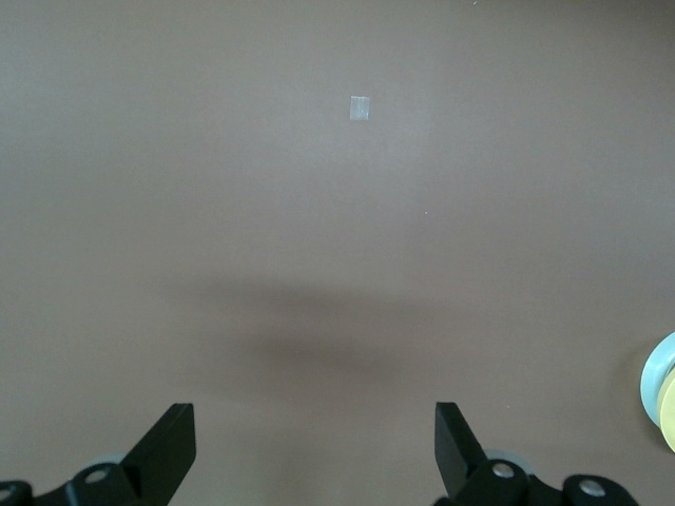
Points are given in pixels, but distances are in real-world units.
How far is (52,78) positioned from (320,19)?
1.184 feet

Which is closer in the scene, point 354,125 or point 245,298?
point 354,125

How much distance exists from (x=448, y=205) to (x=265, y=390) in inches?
14.52

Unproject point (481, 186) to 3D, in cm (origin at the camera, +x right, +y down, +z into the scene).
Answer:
(18.9, -9.6, 54.7)

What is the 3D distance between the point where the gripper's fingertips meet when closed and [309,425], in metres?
0.472

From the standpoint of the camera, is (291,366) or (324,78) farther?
(291,366)

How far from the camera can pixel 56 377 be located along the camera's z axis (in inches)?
23.34

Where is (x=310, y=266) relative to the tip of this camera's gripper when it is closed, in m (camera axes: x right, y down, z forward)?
(-0.031, -0.050, 0.400)

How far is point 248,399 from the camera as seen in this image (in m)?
0.593

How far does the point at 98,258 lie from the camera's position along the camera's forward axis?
567 mm

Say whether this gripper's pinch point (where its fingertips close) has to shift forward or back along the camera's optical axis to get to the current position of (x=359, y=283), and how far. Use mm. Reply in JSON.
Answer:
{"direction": "forward", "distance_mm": 403}

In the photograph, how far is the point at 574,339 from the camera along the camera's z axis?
576 mm

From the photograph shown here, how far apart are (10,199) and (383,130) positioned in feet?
1.703

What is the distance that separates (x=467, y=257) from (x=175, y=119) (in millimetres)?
435

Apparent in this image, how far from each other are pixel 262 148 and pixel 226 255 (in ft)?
0.505

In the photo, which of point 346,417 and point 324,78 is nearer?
point 324,78

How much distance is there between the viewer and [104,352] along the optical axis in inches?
23.08

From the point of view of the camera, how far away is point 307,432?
0.599 metres

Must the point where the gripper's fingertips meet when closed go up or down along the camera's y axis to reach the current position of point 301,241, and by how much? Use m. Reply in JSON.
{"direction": "up", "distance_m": 0.084}

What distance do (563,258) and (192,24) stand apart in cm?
58.4

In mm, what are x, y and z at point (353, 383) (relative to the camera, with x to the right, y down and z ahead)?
(19, 181, 587)

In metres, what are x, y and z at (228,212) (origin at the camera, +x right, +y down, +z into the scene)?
(-0.153, -0.061, 0.555)

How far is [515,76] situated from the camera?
1.731 ft

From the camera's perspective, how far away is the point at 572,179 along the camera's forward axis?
0.545m

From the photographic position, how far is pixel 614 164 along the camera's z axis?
542 mm
